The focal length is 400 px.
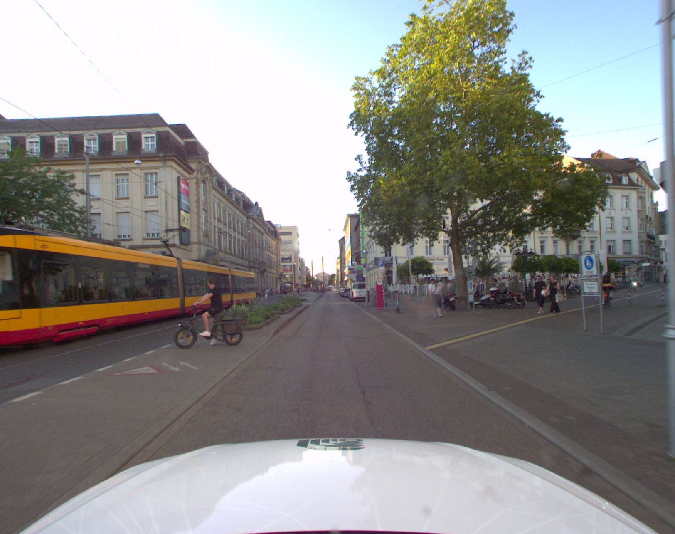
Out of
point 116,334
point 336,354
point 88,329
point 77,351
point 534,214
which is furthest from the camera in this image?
point 534,214

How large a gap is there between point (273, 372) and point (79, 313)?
8636mm

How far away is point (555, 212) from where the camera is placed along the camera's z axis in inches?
846

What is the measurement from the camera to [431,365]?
7880mm

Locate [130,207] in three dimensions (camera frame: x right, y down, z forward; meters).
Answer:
(-24.08, -6.69, 46.22)

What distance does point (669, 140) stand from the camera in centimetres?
355

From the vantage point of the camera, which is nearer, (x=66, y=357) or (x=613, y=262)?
(x=66, y=357)

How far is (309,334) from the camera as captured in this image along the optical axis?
44.8 feet

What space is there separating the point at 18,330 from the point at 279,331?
24.6 feet

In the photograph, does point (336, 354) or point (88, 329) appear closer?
point (336, 354)

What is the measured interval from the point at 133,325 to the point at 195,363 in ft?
31.5

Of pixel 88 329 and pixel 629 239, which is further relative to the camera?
pixel 629 239

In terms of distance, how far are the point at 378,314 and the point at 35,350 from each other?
52.7ft

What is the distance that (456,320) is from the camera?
54.8ft

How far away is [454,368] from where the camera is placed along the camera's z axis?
7583 millimetres

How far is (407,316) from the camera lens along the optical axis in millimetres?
20017

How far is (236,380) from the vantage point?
680cm

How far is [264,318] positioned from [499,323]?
9177mm

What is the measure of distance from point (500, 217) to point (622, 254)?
176 ft

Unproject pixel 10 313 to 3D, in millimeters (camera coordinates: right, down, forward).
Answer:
(-8315, 1173, 9898)

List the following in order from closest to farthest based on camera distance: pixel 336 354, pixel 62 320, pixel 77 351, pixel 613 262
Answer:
pixel 336 354, pixel 77 351, pixel 62 320, pixel 613 262

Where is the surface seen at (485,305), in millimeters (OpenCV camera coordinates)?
(8219, 2187, 22761)

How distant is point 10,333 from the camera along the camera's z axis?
32.4 feet
